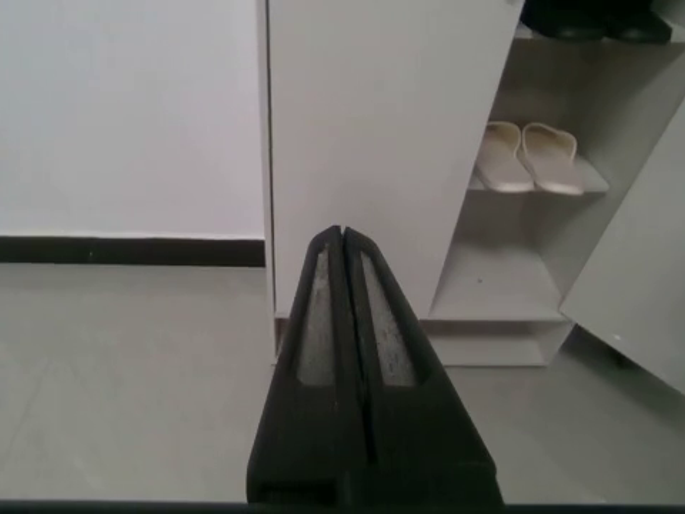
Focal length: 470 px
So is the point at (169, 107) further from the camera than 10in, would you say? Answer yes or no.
Yes.
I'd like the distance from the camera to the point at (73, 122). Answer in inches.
I'd say 28.9in.
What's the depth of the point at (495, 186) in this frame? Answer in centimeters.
Estimated at 63.1cm.
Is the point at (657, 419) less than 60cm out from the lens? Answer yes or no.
No.
